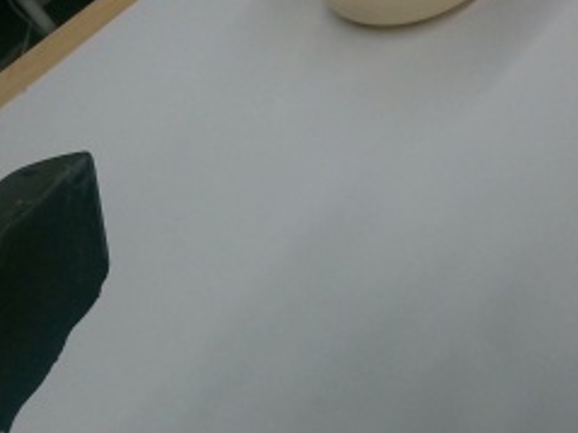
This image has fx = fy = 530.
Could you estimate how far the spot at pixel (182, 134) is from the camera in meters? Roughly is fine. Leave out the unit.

0.29

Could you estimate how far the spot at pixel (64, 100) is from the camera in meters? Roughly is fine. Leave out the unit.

0.35

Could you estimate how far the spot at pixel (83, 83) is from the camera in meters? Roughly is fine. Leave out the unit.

0.36

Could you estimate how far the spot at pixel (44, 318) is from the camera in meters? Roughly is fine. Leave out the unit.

0.08

